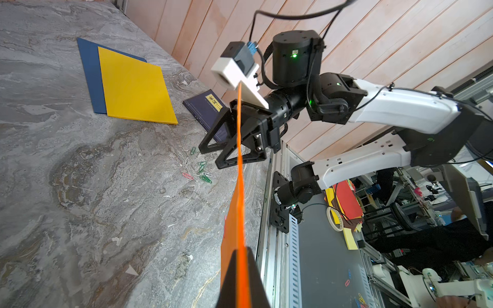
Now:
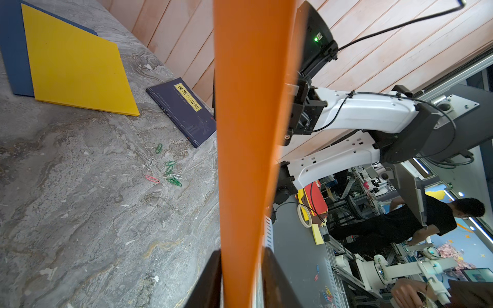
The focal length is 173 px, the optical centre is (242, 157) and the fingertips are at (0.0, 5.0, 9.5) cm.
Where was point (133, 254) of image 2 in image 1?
[173, 235]
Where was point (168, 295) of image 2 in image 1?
[200, 272]
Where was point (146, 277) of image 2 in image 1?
[183, 255]
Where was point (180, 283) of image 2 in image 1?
[210, 264]
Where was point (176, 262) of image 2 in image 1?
[207, 246]
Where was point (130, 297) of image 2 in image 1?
[171, 268]
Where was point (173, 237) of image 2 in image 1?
[205, 225]
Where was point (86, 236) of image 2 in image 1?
[140, 217]
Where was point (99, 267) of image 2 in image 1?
[149, 242]
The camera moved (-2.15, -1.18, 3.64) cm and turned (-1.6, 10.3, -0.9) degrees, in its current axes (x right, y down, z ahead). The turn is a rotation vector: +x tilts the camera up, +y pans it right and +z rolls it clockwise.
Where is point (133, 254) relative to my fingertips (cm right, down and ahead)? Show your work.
Match in image 1: (173, 235)
Lens distortion: small
With the camera's turn undone = (173, 235) rotated by (1.6, -10.3, 0.9) degrees = (134, 235)
Disparity in y = 235 − 254 = -19 px
Pixels from centre = 235 − 157 = 78 px
Depth = (focal length × move down − pixels from centre × move ahead) ÷ disparity = (173 × (-1.18) − 78 × 3.64) ÷ (-19) = (-204.14 − 283.92) ÷ (-19) = -488.06 ÷ (-19) = 25.7 cm
Right of the camera ≈ -16.2 cm
Down from the camera ≈ 13.5 cm
From the fingertips = (right, down, depth) − fingertips = (-16.2, 13.5, 25.7) − (0.0, 5.0, 9.5) = (-16.2, 8.5, 16.2) cm
Is that point where the fingertips would close? no
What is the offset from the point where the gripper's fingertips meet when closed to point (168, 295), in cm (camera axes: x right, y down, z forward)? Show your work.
Match in image 1: (200, 272)
Lens distortion: small
With the camera's turn undone = (200, 272) rotated by (1.6, -10.3, 0.9) degrees = (164, 271)
Disparity in y = 271 − 295 = -24 px
Pixels from centre = 271 − 157 = 114 px
Depth = (focal length × move down − pixels from centre × move ahead) ÷ disparity = (173 × (-1.18) − 114 × 3.64) ÷ (-24) = (-204.14 − 414.96) ÷ (-24) = -619.1 ÷ (-24) = 25.8 cm
Right of the camera ≈ -11.0 cm
Down from the camera ≈ 19.3 cm
From the fingertips = (right, down, depth) − fingertips = (-11.0, 19.3, 25.8) − (0.0, 5.0, 9.5) = (-11.0, 14.3, 16.3) cm
Is that point where the fingertips would close? no
